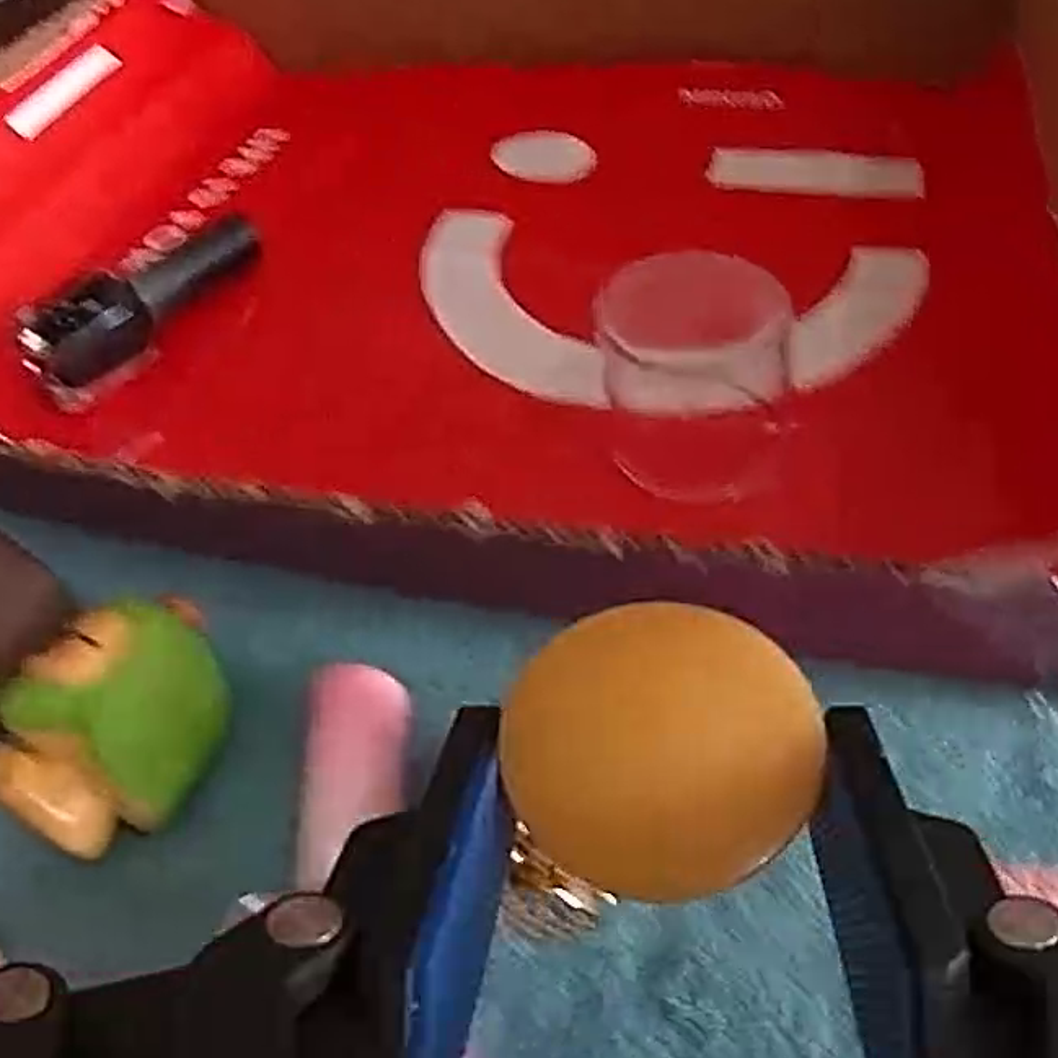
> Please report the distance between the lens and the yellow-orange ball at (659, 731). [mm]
Depth: 109 mm.
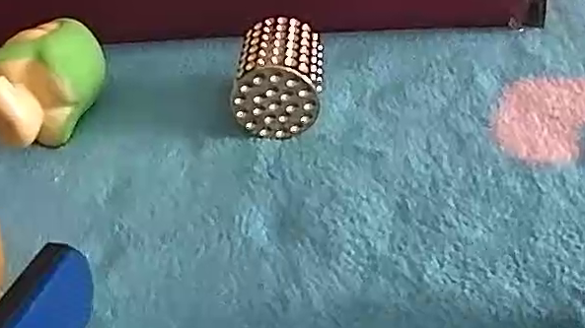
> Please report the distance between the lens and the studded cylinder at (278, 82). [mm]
Depth: 163 mm.
